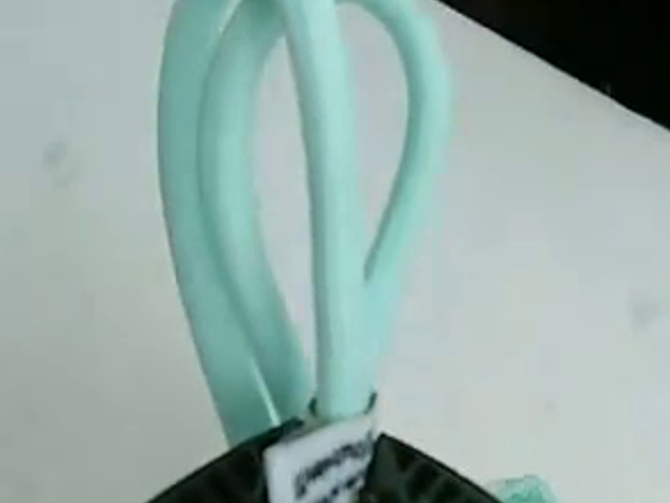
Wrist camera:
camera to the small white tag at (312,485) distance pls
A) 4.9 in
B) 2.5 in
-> A
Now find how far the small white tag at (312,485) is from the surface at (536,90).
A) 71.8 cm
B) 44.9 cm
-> B
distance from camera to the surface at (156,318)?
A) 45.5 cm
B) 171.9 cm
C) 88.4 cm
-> A
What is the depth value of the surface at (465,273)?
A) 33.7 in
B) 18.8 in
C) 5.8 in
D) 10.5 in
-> B
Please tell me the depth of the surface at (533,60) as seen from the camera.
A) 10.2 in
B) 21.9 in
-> B
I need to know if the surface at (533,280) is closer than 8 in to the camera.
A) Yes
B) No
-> B
